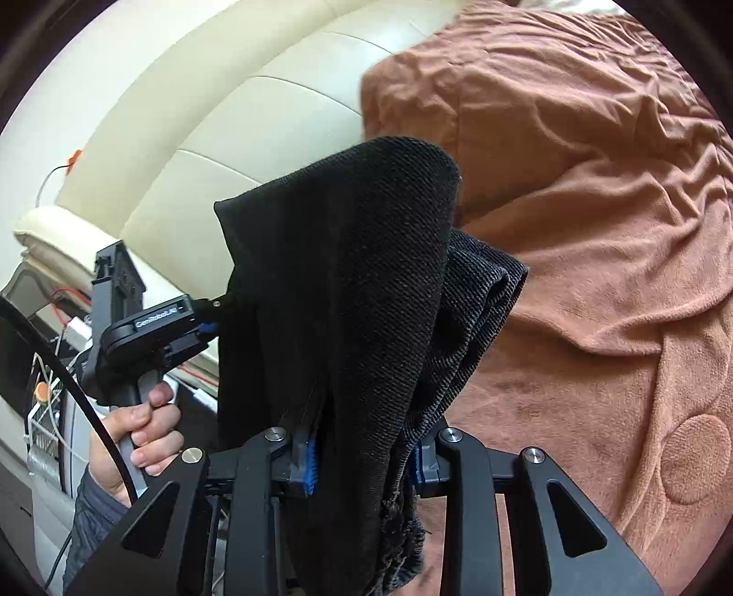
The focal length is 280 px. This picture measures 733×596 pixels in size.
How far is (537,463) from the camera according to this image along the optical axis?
0.059 m

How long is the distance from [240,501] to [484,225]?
10.75 inches

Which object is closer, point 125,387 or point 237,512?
point 237,512

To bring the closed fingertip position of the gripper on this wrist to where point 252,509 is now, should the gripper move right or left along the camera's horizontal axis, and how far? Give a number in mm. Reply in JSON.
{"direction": "left", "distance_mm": 25}

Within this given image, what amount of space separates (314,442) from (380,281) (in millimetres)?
50

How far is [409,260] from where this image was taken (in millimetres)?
61

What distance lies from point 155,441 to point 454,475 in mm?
197

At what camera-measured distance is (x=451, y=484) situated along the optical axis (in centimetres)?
6.0

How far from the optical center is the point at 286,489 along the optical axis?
0.064 m

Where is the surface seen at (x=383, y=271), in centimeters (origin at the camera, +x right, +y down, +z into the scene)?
(0.5, -0.8, 6.2)

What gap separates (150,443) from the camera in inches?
5.80

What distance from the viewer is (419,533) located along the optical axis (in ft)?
0.284

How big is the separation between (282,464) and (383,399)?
34 millimetres

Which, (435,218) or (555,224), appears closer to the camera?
(435,218)

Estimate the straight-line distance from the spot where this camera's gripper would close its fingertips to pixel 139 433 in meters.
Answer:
0.164

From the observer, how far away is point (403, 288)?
62 millimetres

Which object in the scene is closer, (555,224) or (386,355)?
(386,355)

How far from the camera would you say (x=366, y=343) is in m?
0.066

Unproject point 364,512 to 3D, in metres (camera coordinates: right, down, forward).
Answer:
(0.002, 0.071, 0.081)

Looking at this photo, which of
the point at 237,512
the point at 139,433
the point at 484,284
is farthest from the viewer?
the point at 139,433

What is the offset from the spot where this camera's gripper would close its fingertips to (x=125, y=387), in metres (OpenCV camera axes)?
(-0.170, 0.021, 0.022)

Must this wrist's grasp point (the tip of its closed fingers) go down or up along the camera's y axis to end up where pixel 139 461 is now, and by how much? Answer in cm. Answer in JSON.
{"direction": "down", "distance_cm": 7.2}

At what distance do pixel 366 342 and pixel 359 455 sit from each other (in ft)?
0.110

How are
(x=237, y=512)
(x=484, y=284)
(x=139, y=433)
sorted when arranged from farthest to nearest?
1. (x=139, y=433)
2. (x=484, y=284)
3. (x=237, y=512)

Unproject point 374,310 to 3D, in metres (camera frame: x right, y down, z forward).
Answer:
(0.003, 0.001, 0.064)

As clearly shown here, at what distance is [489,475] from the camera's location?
57 millimetres

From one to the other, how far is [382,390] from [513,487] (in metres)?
0.049
